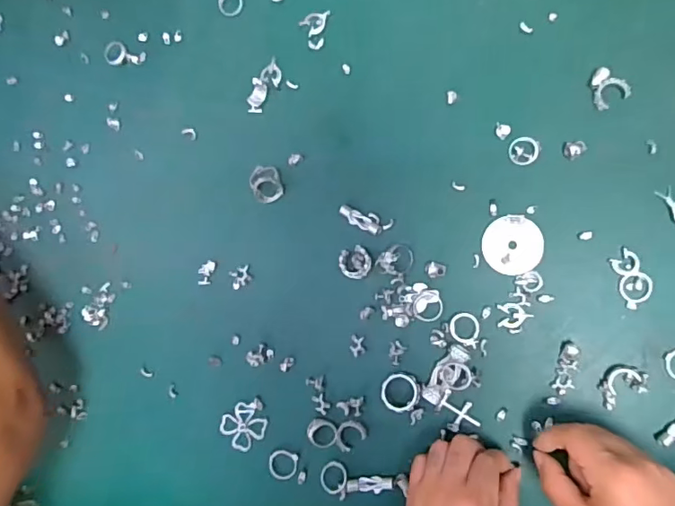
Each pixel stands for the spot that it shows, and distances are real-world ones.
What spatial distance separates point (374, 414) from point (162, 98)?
1.014 ft

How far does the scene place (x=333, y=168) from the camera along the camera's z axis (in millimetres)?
401

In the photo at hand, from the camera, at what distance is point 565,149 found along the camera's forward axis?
0.361m

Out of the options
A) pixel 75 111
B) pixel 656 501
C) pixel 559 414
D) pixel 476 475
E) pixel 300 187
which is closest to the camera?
pixel 656 501

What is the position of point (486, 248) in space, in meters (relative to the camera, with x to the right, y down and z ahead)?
(0.110, -0.004, 0.371)

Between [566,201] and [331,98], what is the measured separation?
0.194 metres

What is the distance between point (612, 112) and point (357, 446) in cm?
30.6

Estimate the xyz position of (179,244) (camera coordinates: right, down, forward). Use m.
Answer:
(-0.128, -0.007, 0.427)

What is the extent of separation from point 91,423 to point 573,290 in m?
0.396

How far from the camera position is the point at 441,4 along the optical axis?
388 millimetres

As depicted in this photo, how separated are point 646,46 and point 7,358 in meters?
0.488

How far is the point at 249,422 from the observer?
1.330 ft

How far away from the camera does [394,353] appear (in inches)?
15.04

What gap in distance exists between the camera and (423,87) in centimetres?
38.9

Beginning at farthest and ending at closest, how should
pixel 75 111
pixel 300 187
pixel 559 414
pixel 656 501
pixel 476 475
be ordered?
1. pixel 75 111
2. pixel 300 187
3. pixel 559 414
4. pixel 476 475
5. pixel 656 501

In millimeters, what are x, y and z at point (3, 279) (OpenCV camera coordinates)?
(-286, 23, 455)

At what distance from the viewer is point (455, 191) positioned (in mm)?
379

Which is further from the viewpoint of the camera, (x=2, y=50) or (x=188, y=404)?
(x=2, y=50)

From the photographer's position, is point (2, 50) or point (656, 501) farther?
point (2, 50)

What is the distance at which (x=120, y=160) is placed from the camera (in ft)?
1.445

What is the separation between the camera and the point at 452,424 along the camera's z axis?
0.369 meters

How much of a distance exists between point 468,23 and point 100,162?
1.053 ft

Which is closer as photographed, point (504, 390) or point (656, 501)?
point (656, 501)
